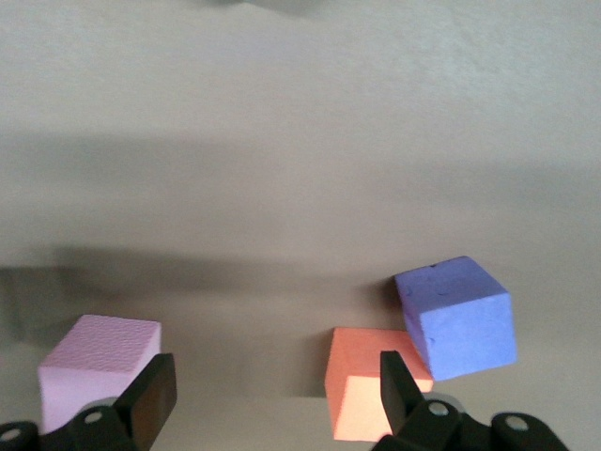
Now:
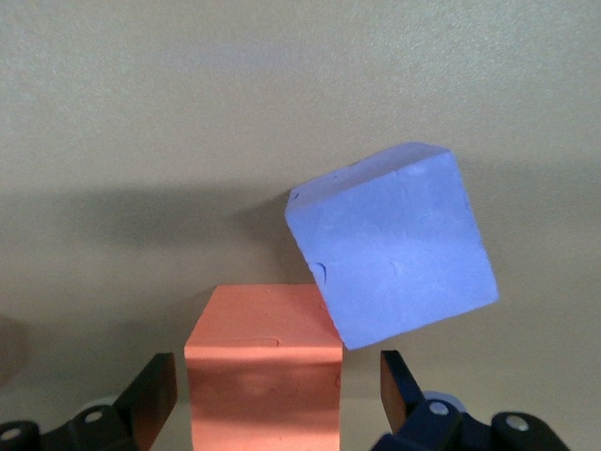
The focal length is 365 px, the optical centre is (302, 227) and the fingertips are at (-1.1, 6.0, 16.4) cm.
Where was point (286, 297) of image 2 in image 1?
[383, 340]
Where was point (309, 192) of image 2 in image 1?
[420, 291]
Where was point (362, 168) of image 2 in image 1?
[448, 278]
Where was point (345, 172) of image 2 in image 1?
[435, 276]
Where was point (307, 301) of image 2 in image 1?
[397, 344]
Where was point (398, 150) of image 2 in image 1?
[467, 269]
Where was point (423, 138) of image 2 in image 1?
[475, 253]
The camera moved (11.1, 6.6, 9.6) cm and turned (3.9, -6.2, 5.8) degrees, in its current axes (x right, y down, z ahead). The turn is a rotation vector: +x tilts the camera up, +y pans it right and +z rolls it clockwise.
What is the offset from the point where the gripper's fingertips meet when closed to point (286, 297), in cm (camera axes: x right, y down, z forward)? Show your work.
Same point in image 1: (383, 340)
Lens distortion: small
With the camera's turn undone = (383, 340) rotated by (-3.9, 6.2, -5.8) degrees = (441, 361)
Parallax in x = 441 - 286 = 155 px
Pixels from centre = 441 - 302 = 139 px
Depth = (focal length · move right - pixels from centre · move ahead) / parallax = (365 · 11.1 - 139 · 9.6) / 155 = (4051.5 - 1334.4) / 155 = 2717.1 / 155 = 17.5 cm
Right of the camera = (x - centre x) · depth / focal length = (286 - 302) · 17.5 / 365 = -0.8 cm
Down from the camera = (y - centre y) · depth / focal length = (297 - 227) · 17.5 / 365 = 3.4 cm
Offset = (right, down, depth) - fingertips = (-0.8, 3.4, 17.5) - (-1.1, 6.0, 16.4) = (0.3, -2.6, 1.1) cm
Is that point where the fingertips would close? no
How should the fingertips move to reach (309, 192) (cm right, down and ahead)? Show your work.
Same point in image 1: (420, 291)
Lens distortion: small
With the camera's turn undone = (420, 291) rotated by (-3.9, 6.2, -5.8) degrees = (475, 305)
Parallax in x = 475 - 309 = 166 px
Pixels from centre = 475 - 302 = 173 px
Depth = (focal length · move right - pixels from centre · move ahead) / parallax = (365 · 11.1 - 173 · 9.6) / 166 = (4051.5 - 1660.8) / 166 = 2390.7 / 166 = 14.4 cm
Right of the camera = (x - centre x) · depth / focal length = (309 - 302) · 14.4 / 365 = 0.3 cm
Down from the camera = (y - centre y) · depth / focal length = (192 - 227) · 14.4 / 365 = -1.4 cm
Offset = (right, down, depth) - fingertips = (0.3, -1.4, 14.4) - (-1.1, 6.0, 16.4) = (1.4, -7.4, -2.0) cm
Is that point where the fingertips would close? no
